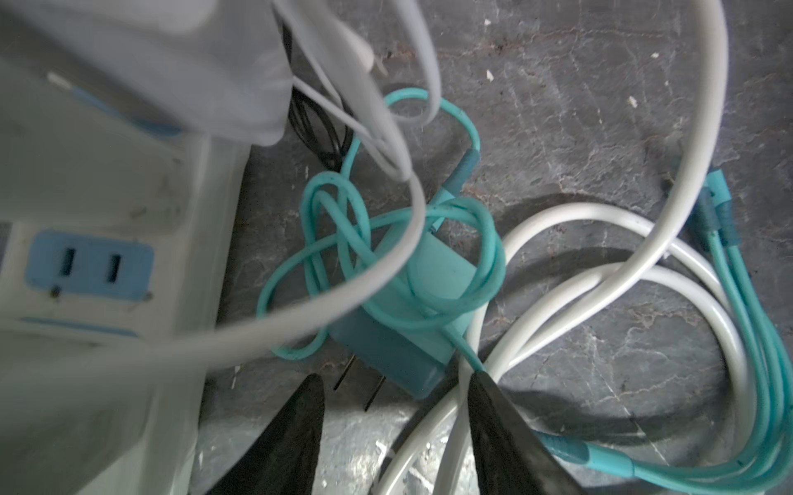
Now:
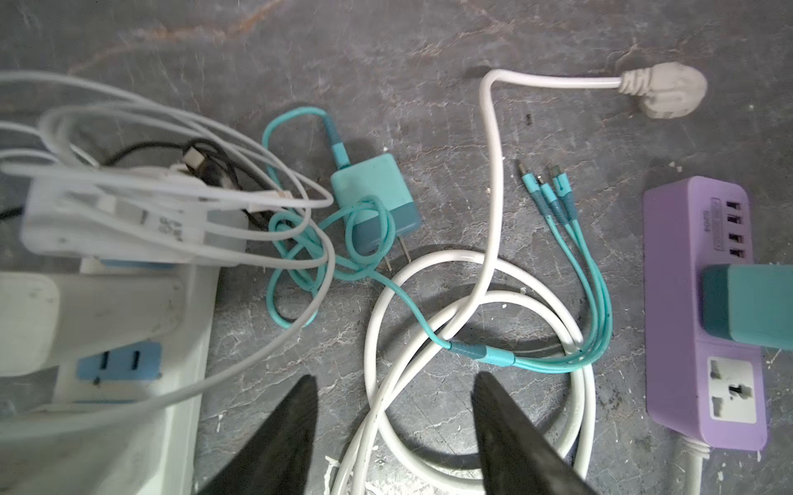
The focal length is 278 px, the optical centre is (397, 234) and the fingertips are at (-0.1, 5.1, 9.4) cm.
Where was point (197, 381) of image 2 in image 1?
[206, 315]
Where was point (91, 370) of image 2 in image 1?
[47, 275]
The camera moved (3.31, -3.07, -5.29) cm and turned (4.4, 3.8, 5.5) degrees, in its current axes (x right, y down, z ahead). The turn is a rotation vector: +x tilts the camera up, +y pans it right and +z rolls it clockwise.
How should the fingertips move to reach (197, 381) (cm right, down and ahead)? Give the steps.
Same point in image 1: (206, 315)
Lens distortion: small, but non-square pixels can throw off triangulation
Depth ≈ 14.5 cm
Right of the camera ≈ -10.4 cm
Down from the camera ≈ 7.2 cm
From the fingertips = (right, down, depth) - fingertips = (-10.4, 7.2, 14.5) - (-0.1, 5.1, 9.4) = (-10.3, 2.1, 5.1) cm
Between the fingers? no
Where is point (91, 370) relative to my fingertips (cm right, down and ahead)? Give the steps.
Same point in image 1: (47, 275)
Lens distortion: small
Corrected for the turn = (47, 275) rotated by (-4.4, -3.8, -5.5) degrees = (-6, 341)
Disparity in x = -6 - 91 = -97 px
Pixels from centre = -6 - 397 = -403 px
Depth = (focal length × move right - pixels from centre × move ahead) / disparity = (278 × 3.31 - (-403) × (-5.29)) / (-97) = (920.18 - 2131.87) / (-97) = -1211.69 / (-97) = 12.5 cm
Right of the camera ≈ -13.8 cm
Down from the camera ≈ 5.8 cm
From the fingertips = (right, down, depth) - fingertips = (-13.8, 5.8, 12.5) - (-0.1, 5.1, 9.4) = (-13.7, 0.7, 3.1) cm
Between the fingers? no
